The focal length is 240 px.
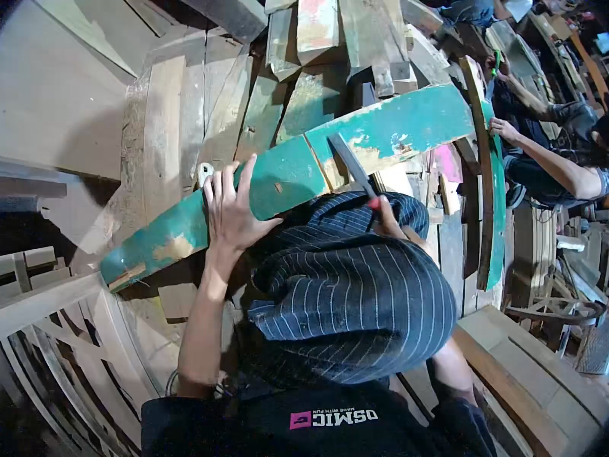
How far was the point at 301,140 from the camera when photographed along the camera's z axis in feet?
1.127

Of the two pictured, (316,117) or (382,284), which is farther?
(316,117)

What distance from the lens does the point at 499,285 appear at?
78.3cm

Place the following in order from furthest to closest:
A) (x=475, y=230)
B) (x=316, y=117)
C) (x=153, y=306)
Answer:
(x=475, y=230) > (x=153, y=306) > (x=316, y=117)

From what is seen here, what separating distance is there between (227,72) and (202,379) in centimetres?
73.8

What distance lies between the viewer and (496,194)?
61.3 centimetres

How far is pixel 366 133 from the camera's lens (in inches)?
13.00

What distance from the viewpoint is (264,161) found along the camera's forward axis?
35.9 cm

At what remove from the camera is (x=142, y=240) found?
40.6 cm

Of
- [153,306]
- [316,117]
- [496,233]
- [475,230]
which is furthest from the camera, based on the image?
[475,230]

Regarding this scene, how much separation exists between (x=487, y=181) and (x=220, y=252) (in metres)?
0.855

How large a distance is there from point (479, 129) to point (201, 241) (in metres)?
0.941

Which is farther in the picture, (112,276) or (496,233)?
(496,233)

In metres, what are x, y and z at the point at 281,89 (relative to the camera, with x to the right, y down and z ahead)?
(-0.057, -0.337, 0.494)

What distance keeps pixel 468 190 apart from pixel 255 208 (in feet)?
2.777

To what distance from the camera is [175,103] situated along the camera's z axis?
0.471 metres

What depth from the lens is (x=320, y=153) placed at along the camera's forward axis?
34.3 cm

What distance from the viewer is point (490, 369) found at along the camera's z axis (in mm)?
416

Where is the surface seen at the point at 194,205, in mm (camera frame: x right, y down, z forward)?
(-197, -40, 385)

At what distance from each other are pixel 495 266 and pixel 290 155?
792 mm

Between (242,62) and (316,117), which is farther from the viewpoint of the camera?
(242,62)

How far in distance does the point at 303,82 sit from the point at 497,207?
744mm

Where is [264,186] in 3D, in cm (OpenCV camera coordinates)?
(-6.3, -6.7, 36.4)
